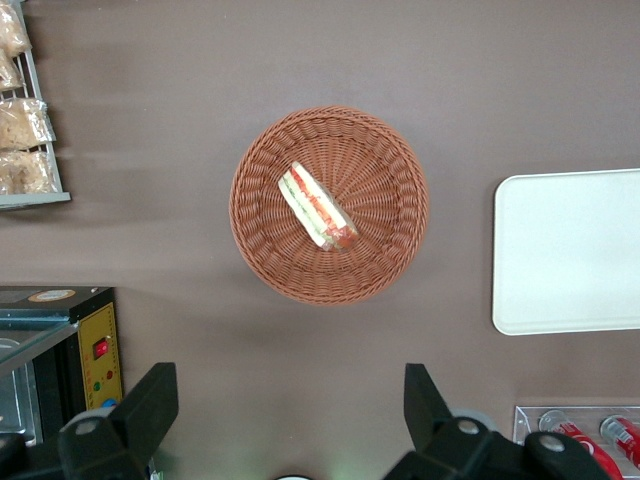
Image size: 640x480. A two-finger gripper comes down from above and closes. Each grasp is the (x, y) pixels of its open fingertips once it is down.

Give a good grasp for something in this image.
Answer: [[293, 222], [336, 190]]

